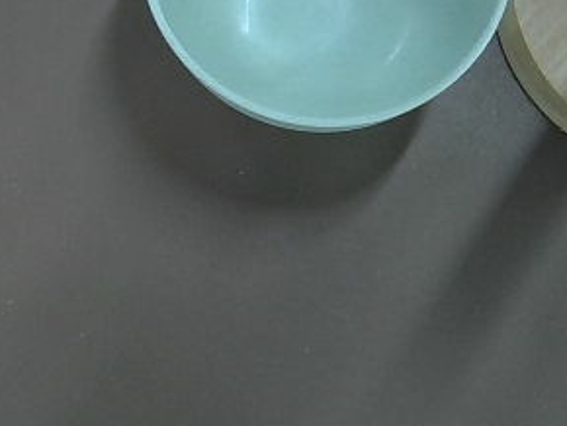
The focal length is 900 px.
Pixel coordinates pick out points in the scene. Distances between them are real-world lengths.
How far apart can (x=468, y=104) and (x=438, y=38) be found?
0.043 meters

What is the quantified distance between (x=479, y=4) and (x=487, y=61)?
0.172ft

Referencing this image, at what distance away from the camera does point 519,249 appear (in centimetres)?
37.4

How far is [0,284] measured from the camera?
358 mm

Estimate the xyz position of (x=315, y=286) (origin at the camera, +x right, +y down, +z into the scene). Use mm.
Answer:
(13, 30, 366)

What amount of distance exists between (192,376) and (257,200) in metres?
0.076

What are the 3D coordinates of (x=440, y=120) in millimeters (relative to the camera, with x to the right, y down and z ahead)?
(65, -38, 383)

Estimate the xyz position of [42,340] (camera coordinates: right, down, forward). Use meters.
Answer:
(-0.097, 0.051, 0.355)

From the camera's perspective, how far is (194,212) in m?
0.369

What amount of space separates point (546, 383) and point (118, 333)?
172 millimetres

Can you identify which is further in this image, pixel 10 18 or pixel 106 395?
pixel 10 18

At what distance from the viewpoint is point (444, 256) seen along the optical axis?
14.61 inches

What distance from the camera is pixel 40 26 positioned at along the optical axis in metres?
0.381

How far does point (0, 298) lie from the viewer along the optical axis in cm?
35.7

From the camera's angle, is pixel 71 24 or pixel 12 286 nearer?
pixel 12 286

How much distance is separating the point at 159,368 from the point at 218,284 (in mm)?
41

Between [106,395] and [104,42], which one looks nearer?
[106,395]

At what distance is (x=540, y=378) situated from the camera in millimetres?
364

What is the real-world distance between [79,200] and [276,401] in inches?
4.51

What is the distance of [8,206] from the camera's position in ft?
1.196

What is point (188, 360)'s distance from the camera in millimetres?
356
